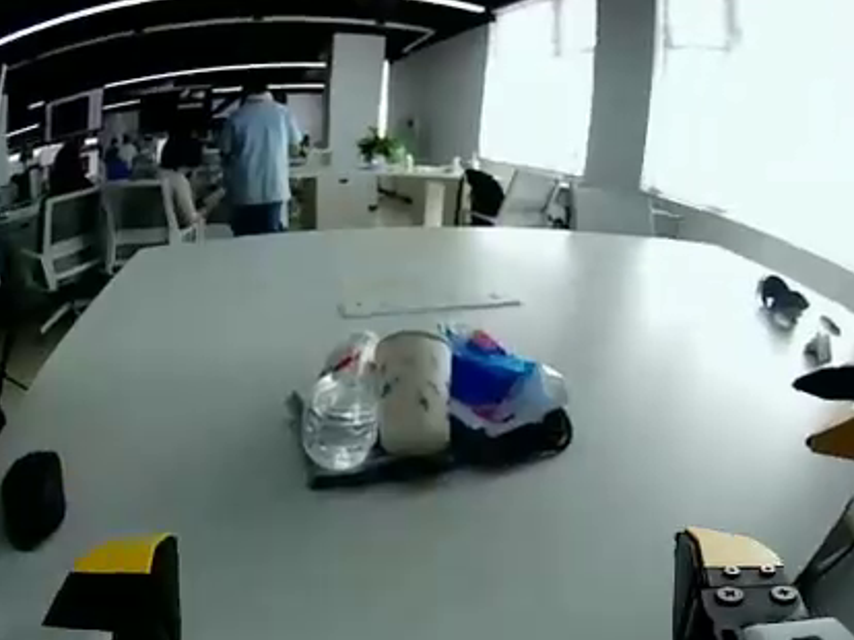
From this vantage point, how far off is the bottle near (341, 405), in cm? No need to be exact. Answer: Its depth is about 34 centimeters.
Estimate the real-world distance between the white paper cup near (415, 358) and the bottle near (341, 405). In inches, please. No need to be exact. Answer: About 3 inches.
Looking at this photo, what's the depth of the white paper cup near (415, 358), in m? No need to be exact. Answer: I'd estimate 0.34 meters.
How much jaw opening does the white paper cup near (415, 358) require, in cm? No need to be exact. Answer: Somewhere near 5 centimeters.
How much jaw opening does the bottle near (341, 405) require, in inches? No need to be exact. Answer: About 2 inches.
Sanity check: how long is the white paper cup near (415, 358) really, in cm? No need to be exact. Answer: Approximately 10 centimeters.
